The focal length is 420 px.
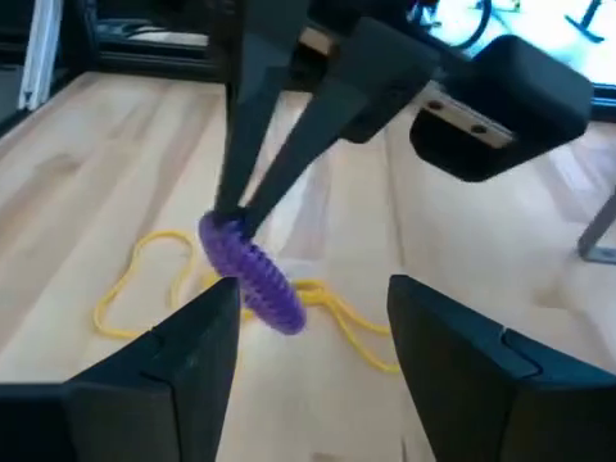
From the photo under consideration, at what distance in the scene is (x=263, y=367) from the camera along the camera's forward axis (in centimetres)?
23.1

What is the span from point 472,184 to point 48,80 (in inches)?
17.94

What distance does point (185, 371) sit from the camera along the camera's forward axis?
0.198 ft

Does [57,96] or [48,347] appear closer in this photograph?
[48,347]

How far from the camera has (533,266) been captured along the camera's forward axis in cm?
31.2

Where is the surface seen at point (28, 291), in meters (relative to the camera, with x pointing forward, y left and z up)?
(0.253, 0.177, -0.039)

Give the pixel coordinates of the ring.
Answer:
(249, 272)

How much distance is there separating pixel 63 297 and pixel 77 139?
200mm

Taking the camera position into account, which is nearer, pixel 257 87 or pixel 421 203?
pixel 257 87

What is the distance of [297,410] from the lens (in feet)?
0.709

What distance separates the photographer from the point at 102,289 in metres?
0.260

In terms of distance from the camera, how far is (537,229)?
1.131 ft

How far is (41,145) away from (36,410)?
0.422 meters

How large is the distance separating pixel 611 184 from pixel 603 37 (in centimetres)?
397.7

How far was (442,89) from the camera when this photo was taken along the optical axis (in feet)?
0.511

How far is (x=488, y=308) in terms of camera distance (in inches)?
10.96

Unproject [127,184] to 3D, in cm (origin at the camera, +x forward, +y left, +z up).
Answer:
(34.3, 15.2, 4.0)
